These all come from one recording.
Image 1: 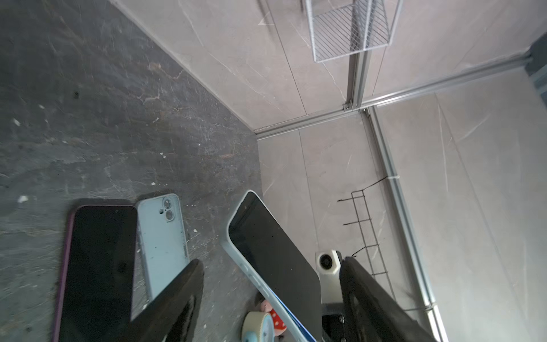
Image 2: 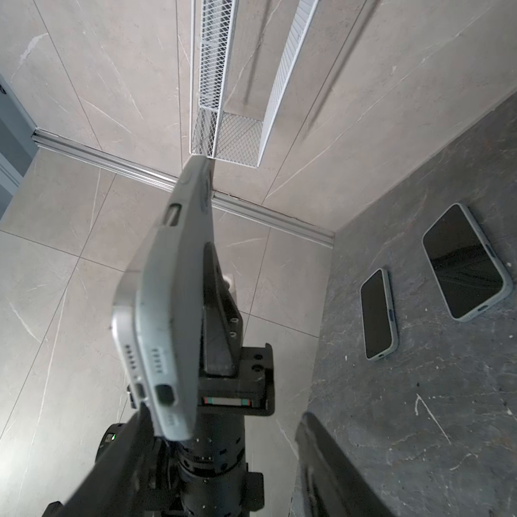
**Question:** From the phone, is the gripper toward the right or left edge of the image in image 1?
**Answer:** right

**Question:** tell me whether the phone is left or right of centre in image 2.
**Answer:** right

